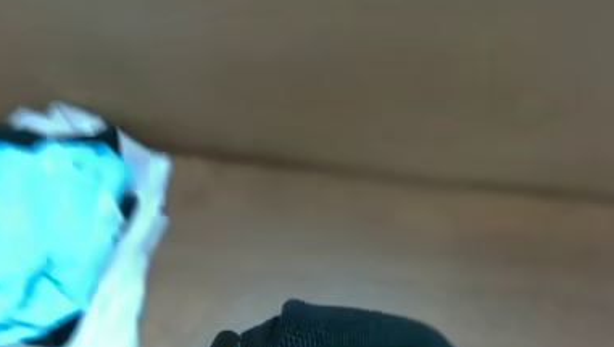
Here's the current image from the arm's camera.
(1) What is the depth value of the surface at (556,25), in centimeters? Reply in plain English.
Solution: 54.2 cm, roughly.
(2) How far is the surface at (564,97) from me, looking through this camera, in centimeters? Reply in plain English.
Solution: About 63.8 cm.
(3) Distance, the surface at (564,97) to the surface at (455,292), in centimeters? Reply in plain English.
Solution: 27.7 cm
